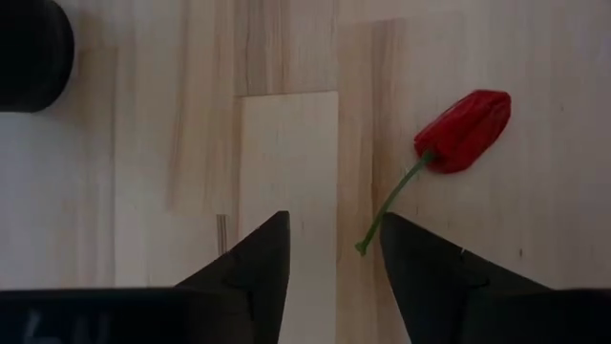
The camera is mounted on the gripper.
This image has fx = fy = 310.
Input: From the fingertips, how far forward (along the gripper axis) is the green stem at (395,193) in metres?
Output: 0.009 m
Input: Looking at the image, is the green stem at (395,193) situated on the gripper's left or right?
1) left
2) right
Output: 2)
